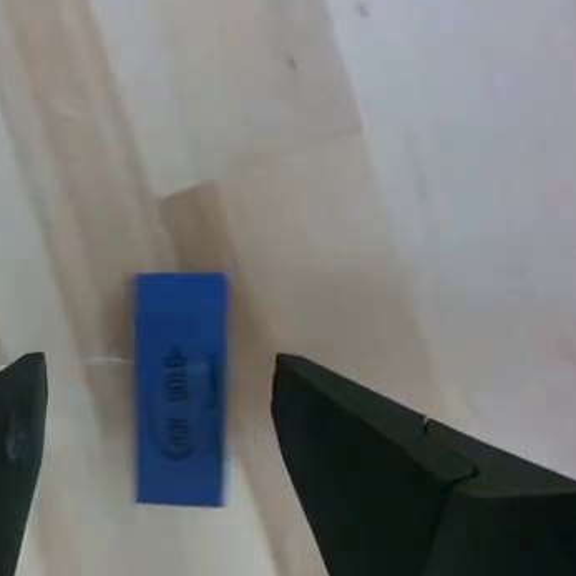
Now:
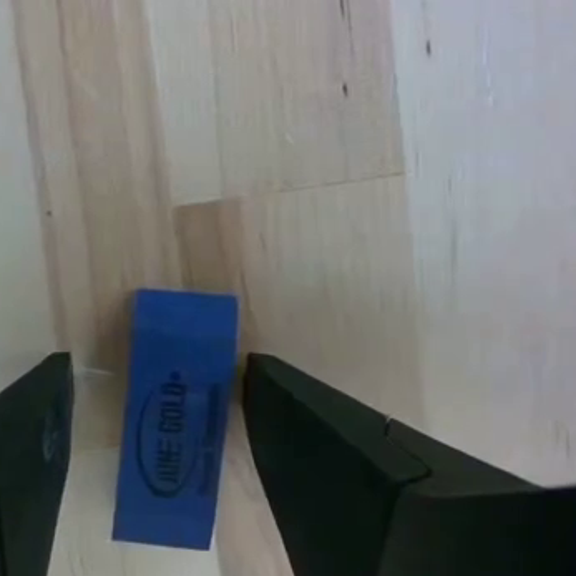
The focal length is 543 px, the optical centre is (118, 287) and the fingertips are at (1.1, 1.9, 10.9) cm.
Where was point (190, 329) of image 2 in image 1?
[186, 306]
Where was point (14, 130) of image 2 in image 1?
[4, 159]
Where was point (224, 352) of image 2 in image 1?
[218, 325]
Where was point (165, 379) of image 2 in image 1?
[166, 353]
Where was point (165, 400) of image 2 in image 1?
[169, 372]
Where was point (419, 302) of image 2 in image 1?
[405, 272]
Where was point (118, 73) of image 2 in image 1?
[86, 92]
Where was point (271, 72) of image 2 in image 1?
[221, 62]
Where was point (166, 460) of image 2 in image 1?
[176, 426]
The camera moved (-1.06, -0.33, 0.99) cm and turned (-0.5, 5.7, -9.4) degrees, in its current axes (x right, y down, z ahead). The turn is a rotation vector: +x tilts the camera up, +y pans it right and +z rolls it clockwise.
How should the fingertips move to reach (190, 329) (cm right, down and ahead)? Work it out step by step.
Match in image 1: (186, 306)
Lens distortion: small
Corrected for the turn = (186, 306) rotated by (0.5, -5.7, 9.4) degrees = (128, 308)
Parallax in x = 128 - 190 = -62 px
Pixels from centre = 128 - 118 = 10 px
Depth = (focal length × move right - pixels from centre × move ahead) / parallax = (543 × (-1.06) - 10 × 0.99) / (-62) = (-575.58 - 9.9) / (-62) = -585.48 / (-62) = 9.4 cm
Right of the camera = (x - centre x) × depth / focal length = (190 - 118) × 9.4 / 543 = 1.2 cm
Down from the camera = (y - centre y) × depth / focal length = (329 - 287) × 9.4 / 543 = 0.7 cm
Offset = (right, down, depth) - fingertips = (1.2, 0.7, 9.4) - (1.1, 1.9, 10.9) = (0.1, -1.2, -1.5) cm
Would the fingertips close on that exact spot? maybe
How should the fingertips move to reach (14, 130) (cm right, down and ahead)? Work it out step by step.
Match in image 1: (4, 159)
Lens distortion: small
Corrected for the turn = (4, 159) rotated by (0.5, -5.7, 9.4) degrees = (-30, 129)
Parallax in x = -30 - 14 = -44 px
Pixels from centre = -30 - 118 = -148 px
Depth = (focal length × move right - pixels from centre × move ahead) / parallax = (543 × (-1.06) - (-148) × 0.99) / (-44) = (-575.58 - (-146.52)) / (-44) = -429.06 / (-44) = 9.8 cm
Right of the camera = (x - centre x) × depth / focal length = (14 - 118) × 9.8 / 543 = -1.9 cm
Down from the camera = (y - centre y) × depth / focal length = (130 - 287) × 9.8 / 543 = -2.8 cm
Offset = (right, down, depth) - fingertips = (-1.9, -2.8, 9.8) - (1.1, 1.9, 10.9) = (-3.0, -4.7, -1.1) cm
Would the fingertips close on that exact spot? no
